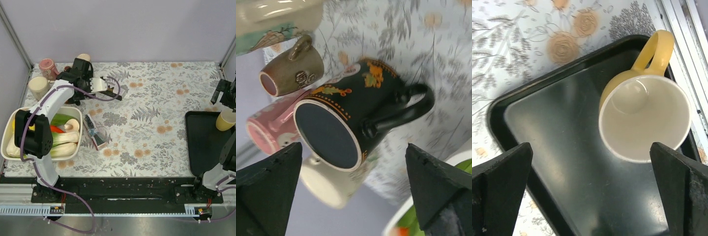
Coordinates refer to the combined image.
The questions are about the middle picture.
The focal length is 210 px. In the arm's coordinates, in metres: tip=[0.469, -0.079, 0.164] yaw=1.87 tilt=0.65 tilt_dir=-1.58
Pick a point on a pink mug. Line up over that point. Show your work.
Pink mug: at (269, 127)
Where the gripper would land: (430, 69)
Gap right in the image: about -0.206 m
Gap up in the image: about -0.122 m
Image right, in the arm's axes = (cos(yaw), sin(yaw)) = (cos(1.87), sin(1.87)) = (-0.295, 0.956)
Image up, in the arm's axes = (-sin(yaw), cos(yaw)) = (-0.956, -0.295)
Move = gap right * image right + gap up * image up = -0.206 * (-0.295, 0.956) + (-0.122) * (-0.956, -0.295) = (0.177, -0.161) m
Goal = tip + move = (0.469, -0.079) + (0.177, -0.161) = (0.646, -0.240) m
Length of the move = sqrt(0.177^2 + (-0.161)^2) = 0.239 m
Lined up before moving (within 0.02 m)? 0.239 >= 0.02, so no
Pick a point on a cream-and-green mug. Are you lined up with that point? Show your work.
Cream-and-green mug: at (244, 20)
Where the gripper would land: (430, 69)
Gap right in the image: about -0.161 m
Gap up in the image: about 0.054 m
Image right, in the arm's axes = (cos(yaw), sin(yaw)) = (cos(1.87), sin(1.87)) = (-0.295, 0.956)
Image up, in the arm's axes = (-sin(yaw), cos(yaw)) = (-0.956, -0.295)
Move = gap right * image right + gap up * image up = -0.161 * (-0.295, 0.956) + 0.054 * (-0.956, -0.295) = (-0.004, -0.170) m
Goal = tip + move = (0.469, -0.079) + (-0.004, -0.170) = (0.465, -0.249) m
Length of the move = sqrt((-0.004)^2 + (-0.170)^2) = 0.170 m
Lined up (within 0.02 m)? 0.170 >= 0.02, so no
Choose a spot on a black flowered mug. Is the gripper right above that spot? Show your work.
Black flowered mug: at (358, 113)
Where the gripper would land: (430, 69)
Gap right in the image: about -0.036 m
Gap up in the image: about -0.020 m
Image right, in the arm's axes = (cos(yaw), sin(yaw)) = (cos(1.87), sin(1.87)) = (-0.295, 0.956)
Image up, in the arm's axes = (-sin(yaw), cos(yaw)) = (-0.956, -0.295)
Move = gap right * image right + gap up * image up = -0.036 * (-0.295, 0.956) + (-0.020) * (-0.956, -0.295) = (0.030, -0.029) m
Goal = tip + move = (0.469, -0.079) + (0.030, -0.029) = (0.499, -0.108) m
Length of the move = sqrt(0.030^2 + (-0.029)^2) = 0.042 m
Lined up (within 0.02 m)? 0.042 >= 0.02, so no
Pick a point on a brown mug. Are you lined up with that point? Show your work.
Brown mug: at (294, 71)
Where the gripper would land: (430, 69)
Gap right in the image: about -0.177 m
Gap up in the image: about -0.031 m
Image right, in the arm's axes = (cos(yaw), sin(yaw)) = (cos(1.87), sin(1.87)) = (-0.295, 0.956)
Image up, in the arm's axes = (-sin(yaw), cos(yaw)) = (-0.956, -0.295)
Move = gap right * image right + gap up * image up = -0.177 * (-0.295, 0.956) + (-0.031) * (-0.956, -0.295) = (0.082, -0.160) m
Goal = tip + move = (0.469, -0.079) + (0.082, -0.160) = (0.551, -0.239) m
Length of the move = sqrt(0.082^2 + (-0.160)^2) = 0.180 m
Lined up (within 0.02 m)? 0.180 >= 0.02, so no
